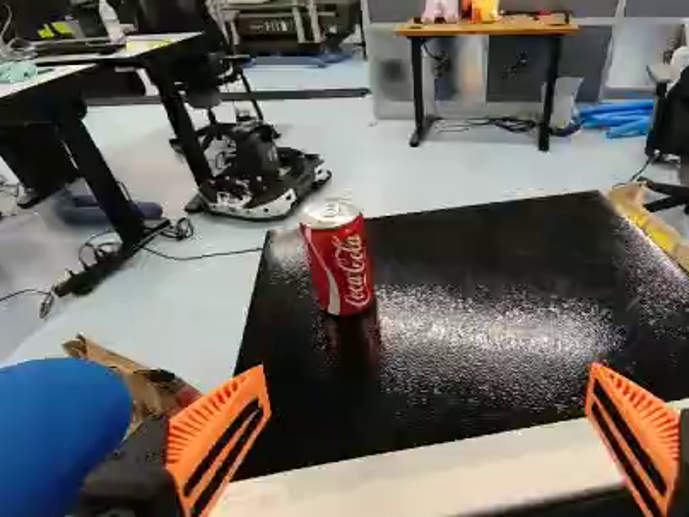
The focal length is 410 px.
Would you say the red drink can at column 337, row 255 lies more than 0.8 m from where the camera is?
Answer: no
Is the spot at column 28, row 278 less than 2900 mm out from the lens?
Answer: yes
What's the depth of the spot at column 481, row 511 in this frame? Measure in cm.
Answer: approximately 24.0 cm
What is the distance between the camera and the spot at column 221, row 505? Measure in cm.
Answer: approximately 28.2 cm
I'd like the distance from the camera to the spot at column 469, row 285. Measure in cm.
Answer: approximately 42.1 cm
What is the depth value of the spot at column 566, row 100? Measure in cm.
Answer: approximately 265.1 cm
